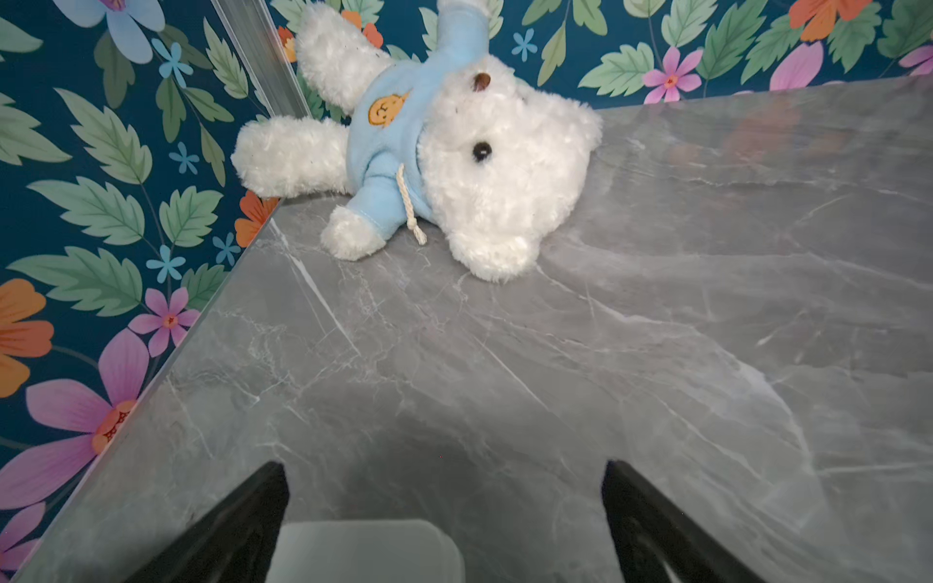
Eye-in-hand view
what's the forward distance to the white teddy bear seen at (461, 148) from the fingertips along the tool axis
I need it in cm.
16.4 cm
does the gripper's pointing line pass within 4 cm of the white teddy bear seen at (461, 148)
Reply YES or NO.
NO
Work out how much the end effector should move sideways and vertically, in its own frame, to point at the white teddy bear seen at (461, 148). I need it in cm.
0.7 cm right / 7.1 cm up
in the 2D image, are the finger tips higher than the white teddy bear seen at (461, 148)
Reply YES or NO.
NO
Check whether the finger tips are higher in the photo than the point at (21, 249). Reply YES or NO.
NO
